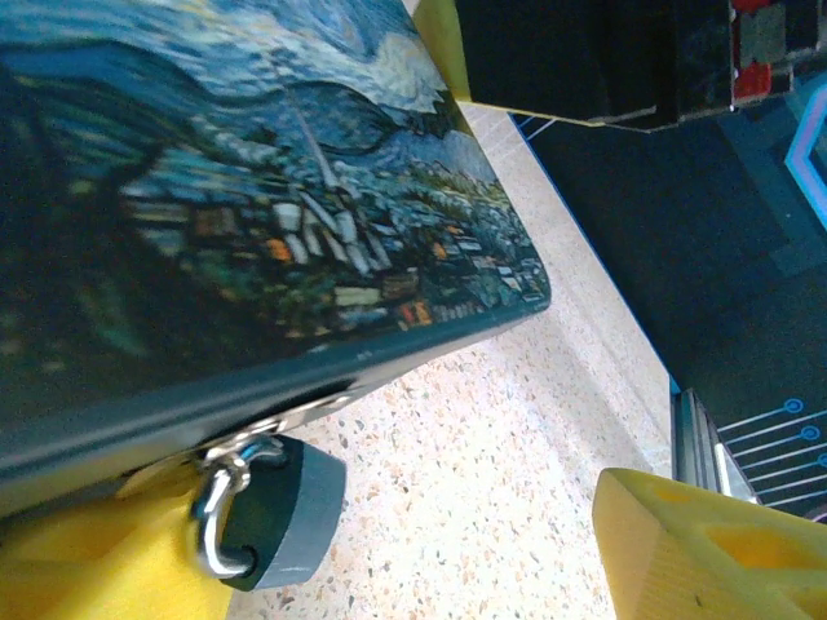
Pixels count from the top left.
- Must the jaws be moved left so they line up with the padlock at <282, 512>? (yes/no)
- yes
